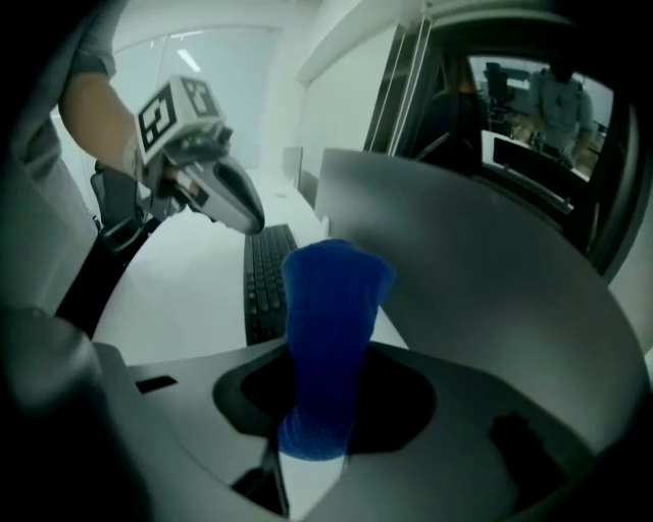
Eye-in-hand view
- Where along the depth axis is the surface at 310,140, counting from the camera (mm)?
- ~1019 mm
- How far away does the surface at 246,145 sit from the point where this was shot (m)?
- ~1.238 m
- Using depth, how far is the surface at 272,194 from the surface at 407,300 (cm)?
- ~81.4 cm
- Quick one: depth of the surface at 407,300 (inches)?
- ~8.8 in
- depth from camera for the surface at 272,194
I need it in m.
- ~0.772 m
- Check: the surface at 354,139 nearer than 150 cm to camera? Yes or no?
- yes
